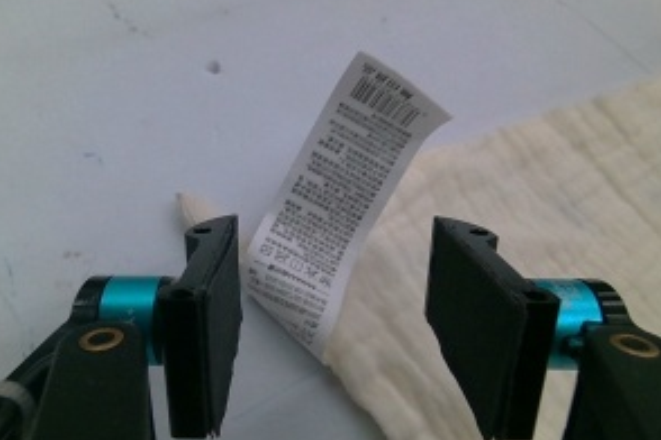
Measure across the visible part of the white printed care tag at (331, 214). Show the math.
Physical span ≈ 7.4 cm
Opposite edges: (276, 317), (404, 80)
Apparent span = √((404 - 276)² + (317 - 80)²) = 269 px
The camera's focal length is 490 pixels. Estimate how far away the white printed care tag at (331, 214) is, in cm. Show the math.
Distance from the camera = focal length × physical span / apparent span = 490 × 7.4 / 269 = 13.5 cm
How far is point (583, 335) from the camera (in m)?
0.075
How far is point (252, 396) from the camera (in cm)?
12.8
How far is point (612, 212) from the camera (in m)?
0.184
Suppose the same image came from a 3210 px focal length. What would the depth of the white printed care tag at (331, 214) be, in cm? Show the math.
Distance from the camera = focal length × physical span / apparent span = 3210 × 7.4 / 269 = 88.3 cm
